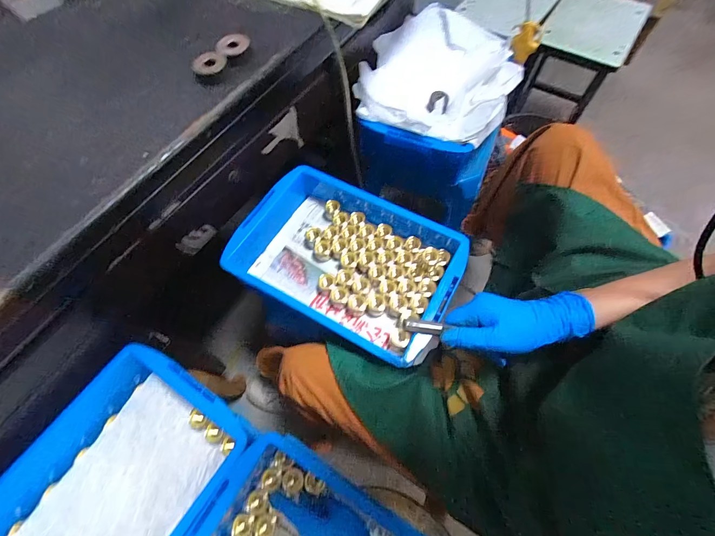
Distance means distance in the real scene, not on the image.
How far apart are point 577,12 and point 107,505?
1553mm

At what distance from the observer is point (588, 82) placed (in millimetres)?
1241

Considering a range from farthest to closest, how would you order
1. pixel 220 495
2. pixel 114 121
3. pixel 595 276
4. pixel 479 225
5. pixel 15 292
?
pixel 479 225 > pixel 595 276 > pixel 220 495 > pixel 114 121 > pixel 15 292

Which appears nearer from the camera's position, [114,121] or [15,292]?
[15,292]

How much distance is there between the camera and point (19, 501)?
467mm

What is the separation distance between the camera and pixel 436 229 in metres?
0.55

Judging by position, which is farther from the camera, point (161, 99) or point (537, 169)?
point (537, 169)

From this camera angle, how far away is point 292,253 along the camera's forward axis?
0.62 meters

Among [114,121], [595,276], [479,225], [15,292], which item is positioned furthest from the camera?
[479,225]

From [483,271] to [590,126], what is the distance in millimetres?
1036

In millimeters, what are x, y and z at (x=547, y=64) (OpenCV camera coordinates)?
(672, -722, 1170)

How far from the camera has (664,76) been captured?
1470mm

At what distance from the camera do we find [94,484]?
1.572 ft

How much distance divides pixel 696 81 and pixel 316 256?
6.514ft

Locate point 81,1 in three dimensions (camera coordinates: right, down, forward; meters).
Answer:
(-0.402, -0.388, 0.482)

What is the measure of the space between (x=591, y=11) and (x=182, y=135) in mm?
1239

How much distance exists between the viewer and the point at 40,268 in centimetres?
30.6

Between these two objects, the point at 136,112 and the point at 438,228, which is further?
the point at 438,228

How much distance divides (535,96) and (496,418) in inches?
52.79

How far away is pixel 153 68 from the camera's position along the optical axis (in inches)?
16.60

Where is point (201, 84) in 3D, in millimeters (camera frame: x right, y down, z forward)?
(-189, -223, 401)

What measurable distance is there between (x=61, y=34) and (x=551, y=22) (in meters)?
1.14

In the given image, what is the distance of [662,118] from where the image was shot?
1.45m
